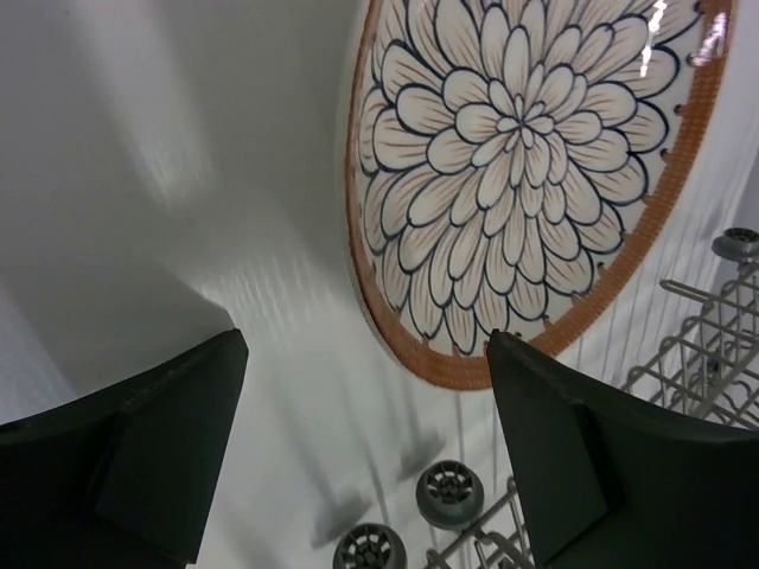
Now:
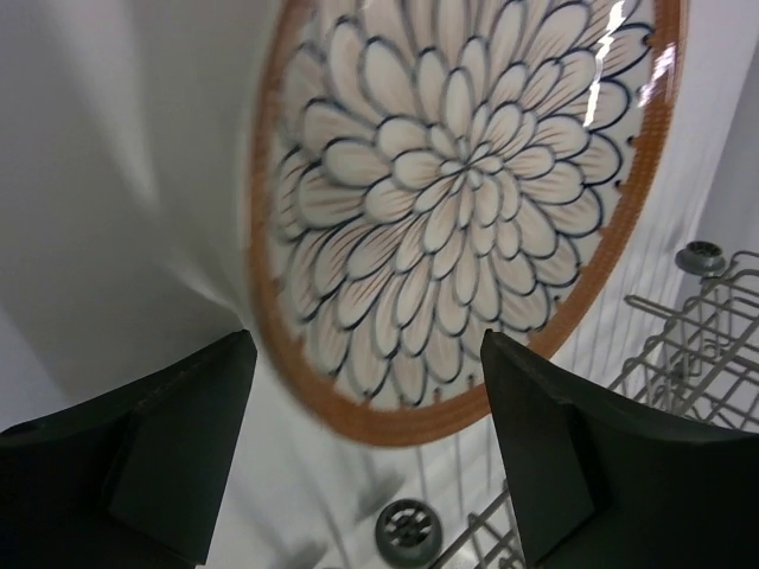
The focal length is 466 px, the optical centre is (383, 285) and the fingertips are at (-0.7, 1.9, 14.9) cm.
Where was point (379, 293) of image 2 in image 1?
[436, 243]
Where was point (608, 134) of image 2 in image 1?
[656, 102]
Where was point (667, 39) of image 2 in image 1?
[719, 5]
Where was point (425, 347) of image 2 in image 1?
[475, 302]
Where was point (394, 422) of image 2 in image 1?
[450, 365]
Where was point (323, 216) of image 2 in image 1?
[393, 158]
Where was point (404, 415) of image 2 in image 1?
[459, 361]
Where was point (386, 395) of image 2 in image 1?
[441, 339]
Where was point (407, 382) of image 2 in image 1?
[459, 331]
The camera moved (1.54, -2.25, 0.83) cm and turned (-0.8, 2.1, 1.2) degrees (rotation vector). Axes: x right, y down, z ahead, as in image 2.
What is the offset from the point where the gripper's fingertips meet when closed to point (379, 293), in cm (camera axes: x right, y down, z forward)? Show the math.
Match in image 1: (436, 243)
Lens distortion: small
With the camera's turn undone = (436, 243) rotated by (0.8, -2.1, -1.2) degrees = (418, 236)
Shift in y = 236 - 293 = -57 px
Pixels from centre = 236 - 285 = -49 px
Depth = (focal length · move down - pixels from centre · move ahead) / shift = (466 · (-2.25) - (-49) · 0.83) / (-57) = (-1048.5 - (-40.67)) / (-57) = -1007.83 / (-57) = 17.7 cm
Right of the camera = (x - centre x) · depth / focal length = (379 - 383) · 17.7 / 466 = -0.2 cm
Down from the camera = (y - centre y) · depth / focal length = (293 - 285) · 17.7 / 466 = 0.3 cm
From the fingertips = (right, down, depth) - fingertips = (-0.2, 0.3, 17.7) - (-0.7, 1.9, 14.9) = (0.5, -1.6, 2.8) cm
If I closed now, would that point be between the fingertips? no
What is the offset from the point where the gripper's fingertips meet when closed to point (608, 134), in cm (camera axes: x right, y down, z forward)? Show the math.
Match in image 1: (656, 102)
Lens distortion: small
With the camera's turn undone = (656, 102) rotated by (0.8, -2.1, -1.2) degrees = (631, 93)
Shift in y = 93 - 134 = -41 px
Pixels from centre = 93 - 285 = -192 px
Depth = (focal length · move down - pixels from centre · move ahead) / shift = (466 · (-2.25) - (-192) · 0.83) / (-41) = (-1048.5 - (-159.36)) / (-41) = -889.14 / (-41) = 21.7 cm
Right of the camera = (x - centre x) · depth / focal length = (608 - 383) · 21.7 / 466 = 10.5 cm
Down from the camera = (y - centre y) · depth / focal length = (134 - 285) · 21.7 / 466 = -7.0 cm
From the fingertips = (right, down, depth) - fingertips = (10.5, -7.0, 21.7) - (-0.7, 1.9, 14.9) = (11.2, -8.9, 6.8) cm
If I closed now, would that point be between the fingertips? no
